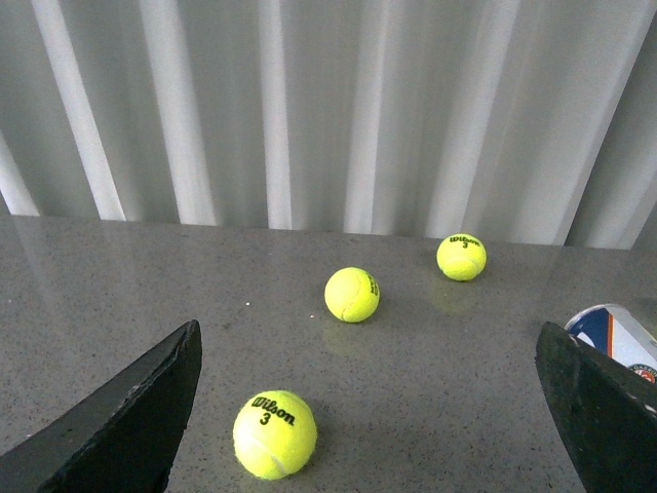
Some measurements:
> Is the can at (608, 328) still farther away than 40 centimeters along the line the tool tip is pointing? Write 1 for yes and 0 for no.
0
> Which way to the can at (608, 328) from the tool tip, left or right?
The can at (608, 328)? right.
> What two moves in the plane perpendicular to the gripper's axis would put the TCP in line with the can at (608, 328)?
Go 24.2 centimeters right and 17.1 centimeters down.
